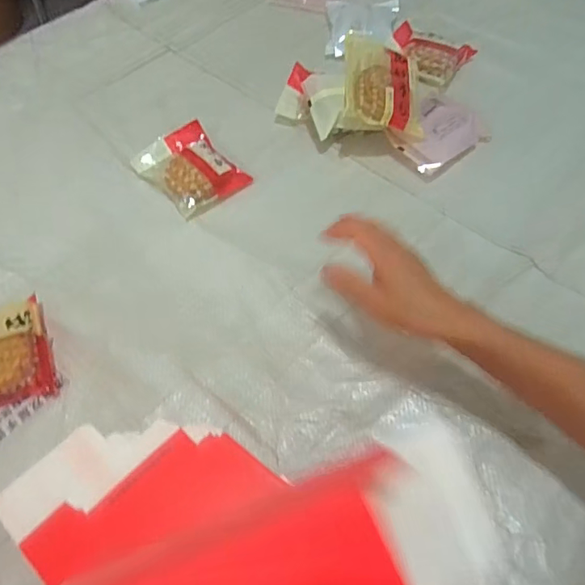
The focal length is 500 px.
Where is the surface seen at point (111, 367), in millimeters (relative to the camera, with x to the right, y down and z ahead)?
(-180, 75, 487)

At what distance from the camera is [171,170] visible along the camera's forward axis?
2.015 ft

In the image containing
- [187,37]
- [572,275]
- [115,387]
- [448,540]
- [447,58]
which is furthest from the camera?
[187,37]

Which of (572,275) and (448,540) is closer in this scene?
(448,540)

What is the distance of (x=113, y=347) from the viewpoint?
1.640 feet

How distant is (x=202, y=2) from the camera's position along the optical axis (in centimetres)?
89.9

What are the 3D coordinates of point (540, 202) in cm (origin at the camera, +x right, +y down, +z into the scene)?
(29.1, -10.4, 59.3)

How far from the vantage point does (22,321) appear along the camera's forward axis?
48.3 cm

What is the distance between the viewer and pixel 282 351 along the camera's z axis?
1.601 ft

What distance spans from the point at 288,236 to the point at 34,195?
12.66 inches

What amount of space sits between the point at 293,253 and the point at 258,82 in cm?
31.4

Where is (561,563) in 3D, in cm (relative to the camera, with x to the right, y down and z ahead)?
(21.0, 21.3, 37.3)

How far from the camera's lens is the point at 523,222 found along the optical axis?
1.895ft

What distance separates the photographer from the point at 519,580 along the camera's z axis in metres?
0.362

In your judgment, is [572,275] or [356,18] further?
[356,18]

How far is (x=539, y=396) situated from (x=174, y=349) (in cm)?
33.0

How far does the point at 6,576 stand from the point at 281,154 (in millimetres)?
538

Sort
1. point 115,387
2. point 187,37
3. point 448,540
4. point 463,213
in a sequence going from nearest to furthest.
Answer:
point 448,540 → point 115,387 → point 463,213 → point 187,37

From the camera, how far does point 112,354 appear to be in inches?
19.51

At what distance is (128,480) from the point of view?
0.383 m

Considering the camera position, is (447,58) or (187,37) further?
(187,37)

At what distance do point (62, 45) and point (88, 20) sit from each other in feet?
0.272

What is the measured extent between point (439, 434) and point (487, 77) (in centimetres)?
61.8
